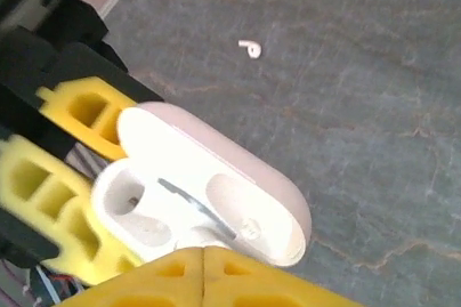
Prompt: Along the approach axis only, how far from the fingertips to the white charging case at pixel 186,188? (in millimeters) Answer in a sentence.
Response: The forward offset of the white charging case at pixel 186,188 from the gripper's fingertips along the tool axis is 30 millimeters.

